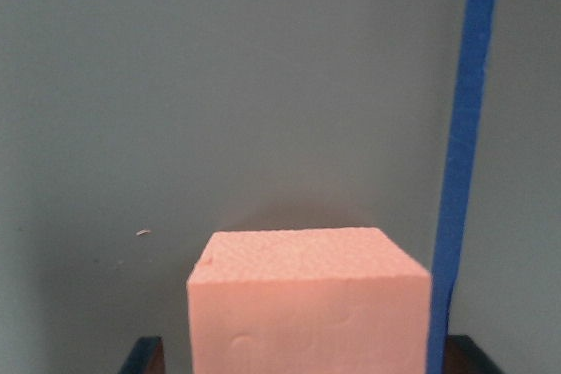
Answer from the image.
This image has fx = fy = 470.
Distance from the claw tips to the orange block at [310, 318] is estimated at 5 centimetres.
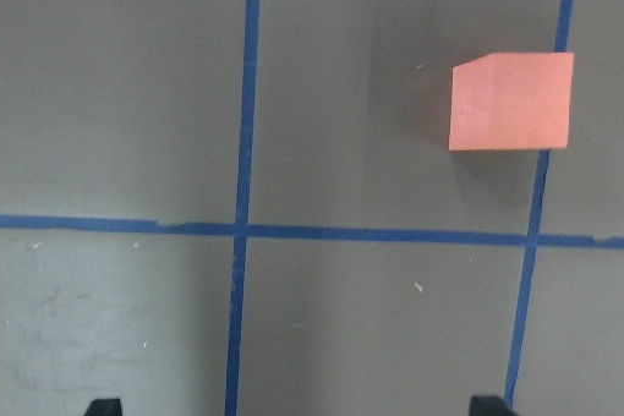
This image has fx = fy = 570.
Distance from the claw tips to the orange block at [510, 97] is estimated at 32 centimetres.
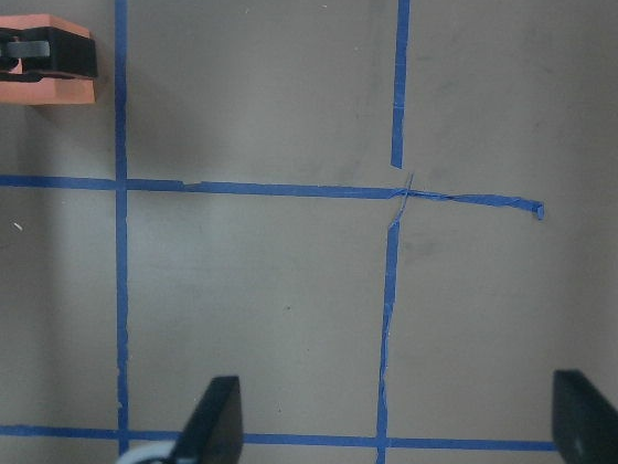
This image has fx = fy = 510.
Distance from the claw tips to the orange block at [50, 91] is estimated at 36 centimetres.
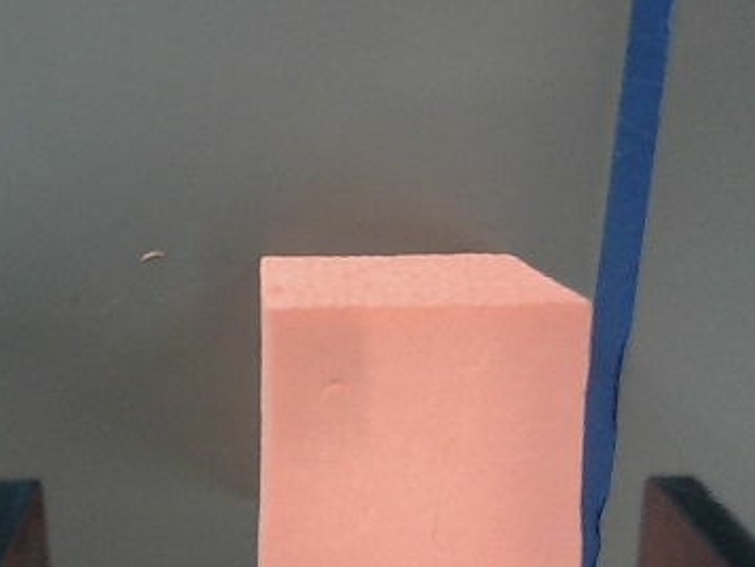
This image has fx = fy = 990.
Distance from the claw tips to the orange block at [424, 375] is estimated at 3 centimetres.
